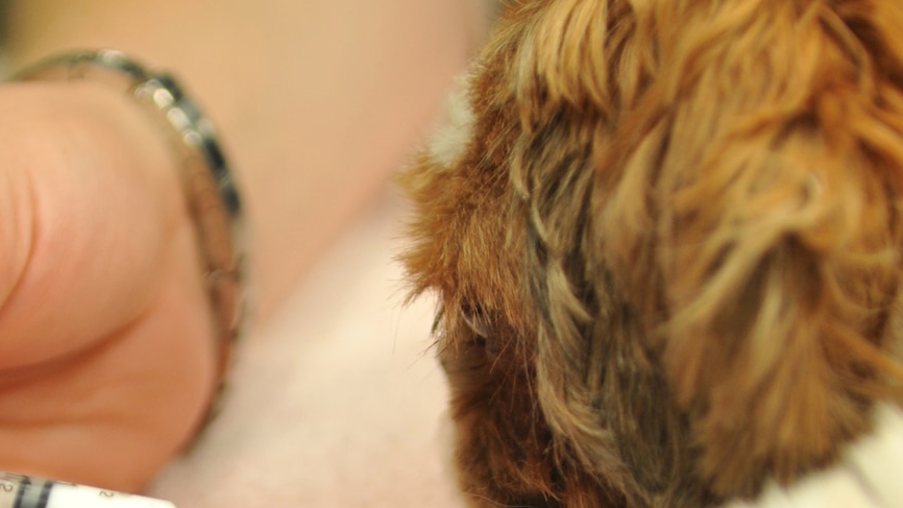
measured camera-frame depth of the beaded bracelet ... 37 centimetres
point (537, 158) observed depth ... 26 centimetres
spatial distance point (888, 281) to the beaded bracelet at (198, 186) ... 17 centimetres
